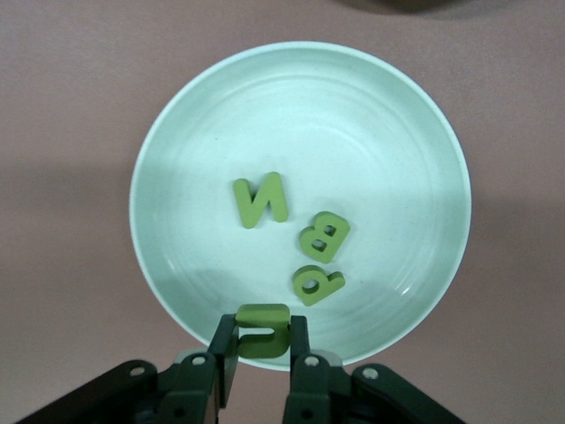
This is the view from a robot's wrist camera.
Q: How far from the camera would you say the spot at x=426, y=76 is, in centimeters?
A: 20.1 cm.
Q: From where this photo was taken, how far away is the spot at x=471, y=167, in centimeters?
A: About 21.3 cm from the camera.
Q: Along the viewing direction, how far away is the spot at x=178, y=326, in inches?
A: 9.6 in from the camera.
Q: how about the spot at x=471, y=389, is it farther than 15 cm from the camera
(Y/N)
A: Y
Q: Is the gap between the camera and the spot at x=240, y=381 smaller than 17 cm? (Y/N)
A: N
